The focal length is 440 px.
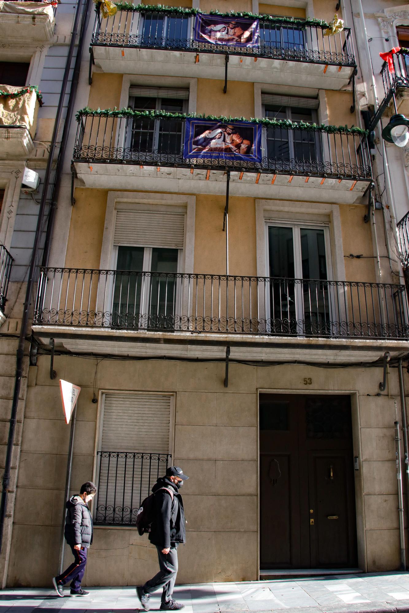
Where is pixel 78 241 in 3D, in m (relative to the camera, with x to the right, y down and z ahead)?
(-2.37, -1.22, 8.21)

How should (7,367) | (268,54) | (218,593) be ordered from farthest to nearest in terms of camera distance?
(268,54) > (7,367) > (218,593)

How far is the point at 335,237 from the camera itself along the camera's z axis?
27.9 feet

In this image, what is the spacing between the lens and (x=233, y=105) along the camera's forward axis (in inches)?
367

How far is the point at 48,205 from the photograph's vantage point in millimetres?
8336

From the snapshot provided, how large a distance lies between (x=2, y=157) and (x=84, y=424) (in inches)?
213

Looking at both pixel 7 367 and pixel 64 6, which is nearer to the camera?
pixel 7 367

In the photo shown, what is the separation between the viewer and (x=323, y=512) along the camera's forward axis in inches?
290

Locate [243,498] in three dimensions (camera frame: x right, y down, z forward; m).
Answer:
(0.63, 3.10, 7.02)

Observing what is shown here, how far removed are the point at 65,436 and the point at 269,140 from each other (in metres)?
7.07

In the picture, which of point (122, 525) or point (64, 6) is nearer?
point (122, 525)

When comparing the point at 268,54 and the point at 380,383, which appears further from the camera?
the point at 268,54

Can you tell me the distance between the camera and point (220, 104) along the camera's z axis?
9312mm

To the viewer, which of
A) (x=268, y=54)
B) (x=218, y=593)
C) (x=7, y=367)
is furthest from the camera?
(x=268, y=54)

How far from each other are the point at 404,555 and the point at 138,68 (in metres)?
10.5

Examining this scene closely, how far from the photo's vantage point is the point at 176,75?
31.0 ft

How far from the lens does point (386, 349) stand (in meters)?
7.21

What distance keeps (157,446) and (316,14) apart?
33.5 ft

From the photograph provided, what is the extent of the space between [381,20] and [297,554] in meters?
11.6

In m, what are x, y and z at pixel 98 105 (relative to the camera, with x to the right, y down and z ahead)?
(-2.22, -4.22, 9.16)

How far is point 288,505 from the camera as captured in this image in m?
7.33

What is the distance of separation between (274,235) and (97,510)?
5881 millimetres

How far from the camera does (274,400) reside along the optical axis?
7.79 metres
